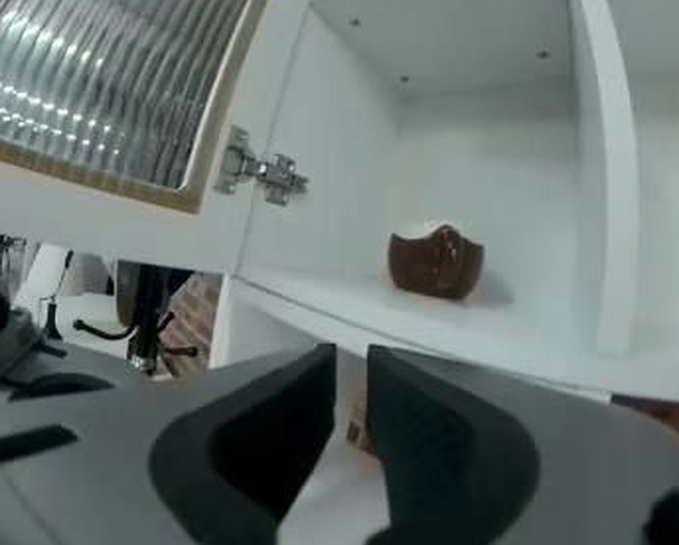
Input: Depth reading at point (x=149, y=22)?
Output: 16.0 cm
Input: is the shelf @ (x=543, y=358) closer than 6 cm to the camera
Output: no
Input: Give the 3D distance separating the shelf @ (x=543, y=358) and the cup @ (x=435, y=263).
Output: 15.2 cm
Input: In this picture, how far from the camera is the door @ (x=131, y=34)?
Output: 15.5 cm
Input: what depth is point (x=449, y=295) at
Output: 27.0 cm
